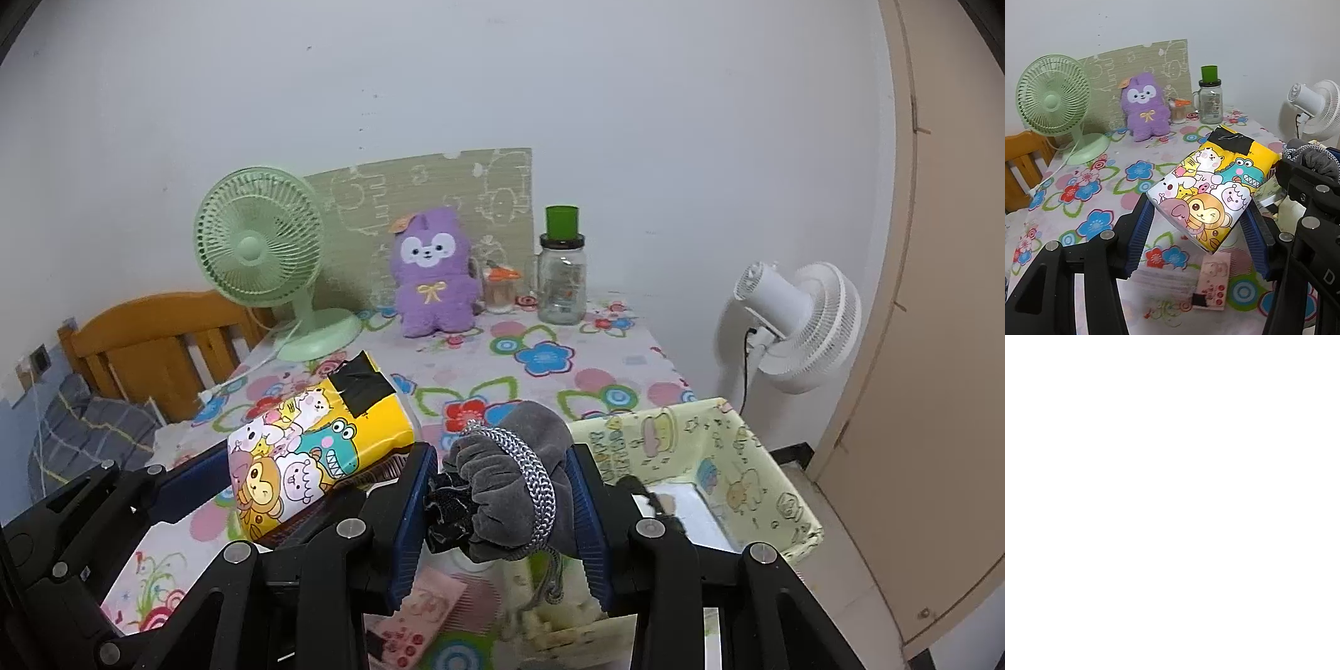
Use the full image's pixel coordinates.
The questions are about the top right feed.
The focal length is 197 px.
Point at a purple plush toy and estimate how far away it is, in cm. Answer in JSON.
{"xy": [1145, 109], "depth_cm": 56.6}
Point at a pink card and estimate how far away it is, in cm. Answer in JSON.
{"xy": [1215, 281], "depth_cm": 21.7}
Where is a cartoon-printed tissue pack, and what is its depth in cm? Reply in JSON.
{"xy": [1209, 189], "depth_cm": 10.5}
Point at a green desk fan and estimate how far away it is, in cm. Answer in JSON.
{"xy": [1056, 103], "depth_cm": 37.3}
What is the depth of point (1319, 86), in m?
0.732
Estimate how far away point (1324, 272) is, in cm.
4.2
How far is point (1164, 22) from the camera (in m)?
0.562
